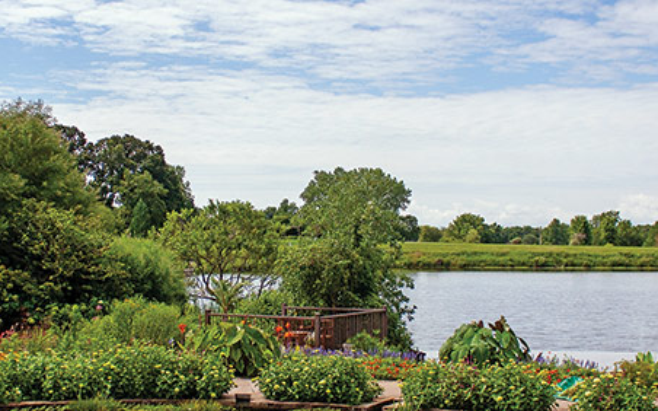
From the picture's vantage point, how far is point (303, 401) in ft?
27.8

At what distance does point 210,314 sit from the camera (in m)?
12.8

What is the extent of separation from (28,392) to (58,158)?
895 cm

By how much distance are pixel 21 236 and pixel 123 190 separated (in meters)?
27.1

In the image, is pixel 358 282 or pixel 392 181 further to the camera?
pixel 392 181

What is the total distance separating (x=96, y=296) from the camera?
46.3 ft

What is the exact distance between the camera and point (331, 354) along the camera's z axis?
9.50m

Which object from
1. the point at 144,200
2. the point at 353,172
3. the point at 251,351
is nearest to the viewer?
the point at 251,351

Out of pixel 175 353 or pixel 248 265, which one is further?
pixel 248 265

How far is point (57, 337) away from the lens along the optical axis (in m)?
11.4

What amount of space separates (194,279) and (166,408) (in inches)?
441

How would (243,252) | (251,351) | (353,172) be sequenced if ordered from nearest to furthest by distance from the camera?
(251,351) < (243,252) < (353,172)

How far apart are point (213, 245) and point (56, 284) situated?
542 cm

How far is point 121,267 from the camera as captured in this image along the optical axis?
47.9ft

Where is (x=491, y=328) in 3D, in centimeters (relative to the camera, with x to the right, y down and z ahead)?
(193, 148, 1057)

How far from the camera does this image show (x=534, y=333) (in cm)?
2350

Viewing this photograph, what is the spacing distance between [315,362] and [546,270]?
45755 mm

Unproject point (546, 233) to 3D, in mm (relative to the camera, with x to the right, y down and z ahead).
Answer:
(16971, 2300, 70313)

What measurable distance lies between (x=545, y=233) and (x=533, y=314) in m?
43.3

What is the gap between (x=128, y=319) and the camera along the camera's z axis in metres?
12.1

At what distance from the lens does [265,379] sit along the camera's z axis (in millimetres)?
8542

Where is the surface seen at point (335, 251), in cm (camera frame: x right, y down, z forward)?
(11, 85, 1610)

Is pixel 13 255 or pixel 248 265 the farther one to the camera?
pixel 248 265
